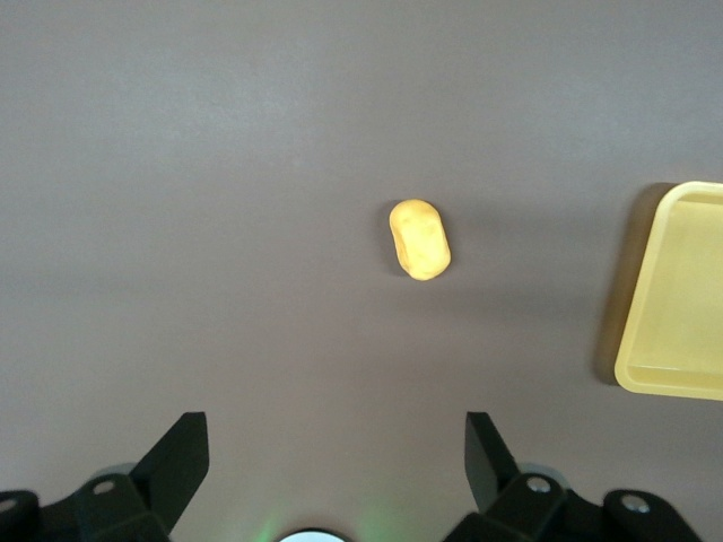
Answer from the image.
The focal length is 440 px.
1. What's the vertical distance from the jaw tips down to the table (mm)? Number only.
369
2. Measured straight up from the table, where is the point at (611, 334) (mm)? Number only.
0
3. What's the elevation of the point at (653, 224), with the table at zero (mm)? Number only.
16
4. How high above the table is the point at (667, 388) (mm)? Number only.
20
